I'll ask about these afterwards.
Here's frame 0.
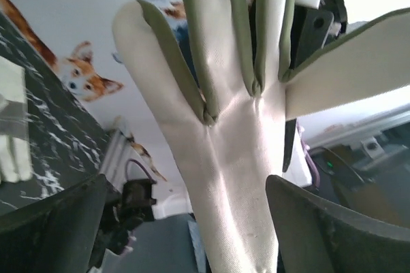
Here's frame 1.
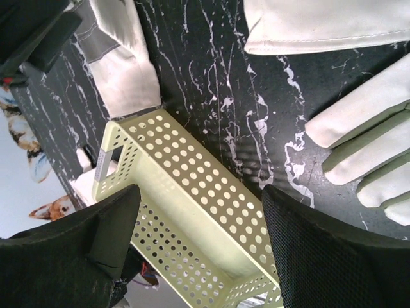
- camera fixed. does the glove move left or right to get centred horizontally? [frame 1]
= left
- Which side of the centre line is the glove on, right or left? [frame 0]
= left
